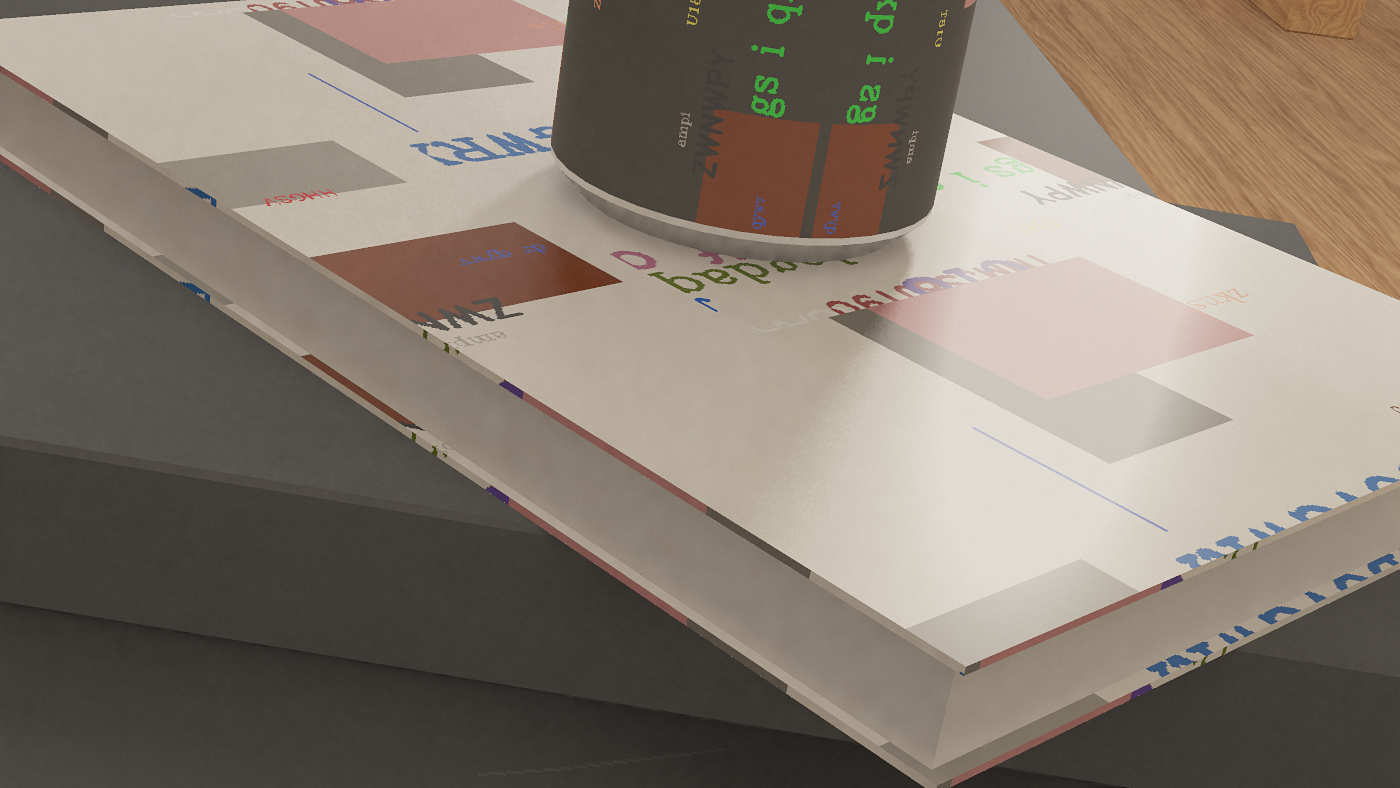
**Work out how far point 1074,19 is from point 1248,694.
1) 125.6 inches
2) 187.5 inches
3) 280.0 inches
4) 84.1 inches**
1

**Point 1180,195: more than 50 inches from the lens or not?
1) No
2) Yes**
2

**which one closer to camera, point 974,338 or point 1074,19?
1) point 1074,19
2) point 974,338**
2

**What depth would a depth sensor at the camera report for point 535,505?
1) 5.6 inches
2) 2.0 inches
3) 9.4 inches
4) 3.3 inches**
3

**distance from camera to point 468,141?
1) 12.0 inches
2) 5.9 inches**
1

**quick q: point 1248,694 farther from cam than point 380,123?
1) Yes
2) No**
2

